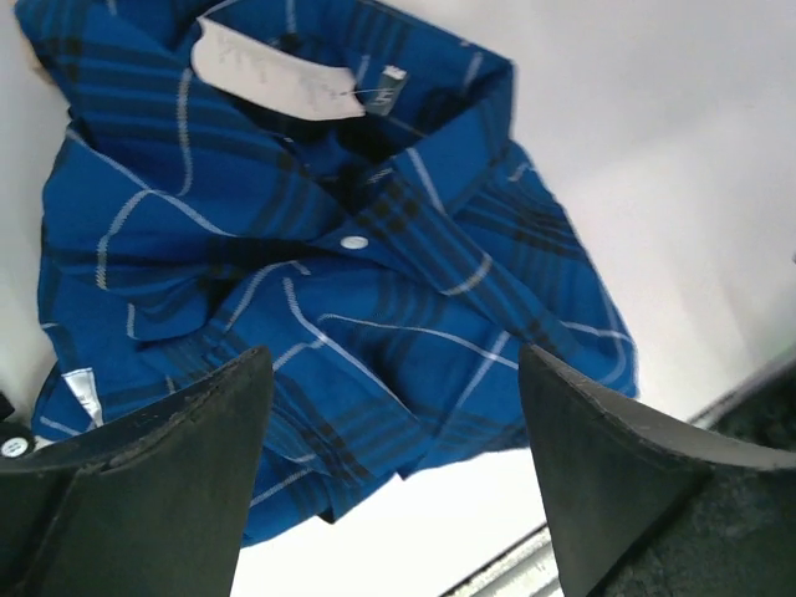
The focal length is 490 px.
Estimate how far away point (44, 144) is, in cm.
29.6
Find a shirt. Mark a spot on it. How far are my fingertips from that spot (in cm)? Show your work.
Where the fingertips would meet: pixel (394, 359), depth ≈ 14.9 cm
Shirt: pixel (393, 249), depth ≈ 22.1 cm
Forward = object depth - fingertip depth = 22.1 - 14.9 = 7.2 cm
Right of the fingertips ≈ -0.1 cm
Down from the fingertips ≈ -4.1 cm
Total distance = √(forward² + right² + down²) = √(7.2² + (-0.1)² + (-4.1)²) = 8.3 cm
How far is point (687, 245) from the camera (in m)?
0.42
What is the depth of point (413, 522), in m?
0.35
